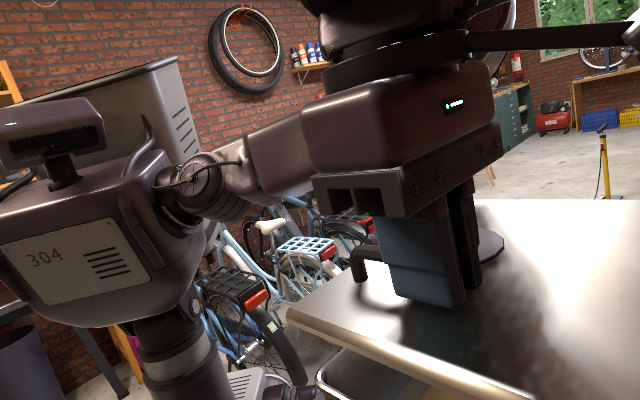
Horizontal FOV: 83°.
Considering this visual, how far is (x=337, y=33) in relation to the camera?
16.1 cm

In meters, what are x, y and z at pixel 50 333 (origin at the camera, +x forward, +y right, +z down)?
(2.244, -1.667, 0.826)

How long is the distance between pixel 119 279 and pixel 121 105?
0.310 m

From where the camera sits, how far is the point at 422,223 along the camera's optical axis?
0.172 metres

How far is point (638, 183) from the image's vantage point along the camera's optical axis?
10.158 feet

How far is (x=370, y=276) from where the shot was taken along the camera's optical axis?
9.84 inches

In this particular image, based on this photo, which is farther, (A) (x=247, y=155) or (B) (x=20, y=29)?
(B) (x=20, y=29)

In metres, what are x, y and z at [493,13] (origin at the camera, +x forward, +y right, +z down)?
(0.213, 0.102, -0.109)

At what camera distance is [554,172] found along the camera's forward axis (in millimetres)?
3959

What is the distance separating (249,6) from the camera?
9.749 ft

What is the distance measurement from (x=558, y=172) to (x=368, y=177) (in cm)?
457.0

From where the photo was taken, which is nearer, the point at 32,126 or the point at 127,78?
the point at 32,126

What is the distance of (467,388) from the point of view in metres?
0.143

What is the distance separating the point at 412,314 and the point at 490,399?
0.202 ft

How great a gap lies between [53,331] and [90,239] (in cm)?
224.6

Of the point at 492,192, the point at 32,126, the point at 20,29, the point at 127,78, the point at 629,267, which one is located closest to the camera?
the point at 629,267

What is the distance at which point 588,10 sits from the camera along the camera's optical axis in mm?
5218

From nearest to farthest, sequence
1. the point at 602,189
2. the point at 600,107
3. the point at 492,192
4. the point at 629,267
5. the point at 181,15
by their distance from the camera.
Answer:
the point at 629,267
the point at 181,15
the point at 602,189
the point at 492,192
the point at 600,107

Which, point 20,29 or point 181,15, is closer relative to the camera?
point 20,29

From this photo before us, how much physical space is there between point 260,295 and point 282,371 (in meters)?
0.824

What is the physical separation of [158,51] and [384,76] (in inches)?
118.03

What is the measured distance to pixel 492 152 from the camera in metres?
0.189

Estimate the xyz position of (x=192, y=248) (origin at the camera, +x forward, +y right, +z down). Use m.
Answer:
(0.673, -0.236, 0.090)
